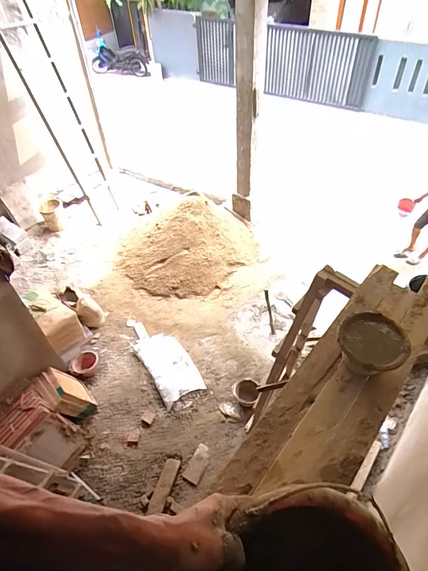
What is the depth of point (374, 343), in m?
1.339
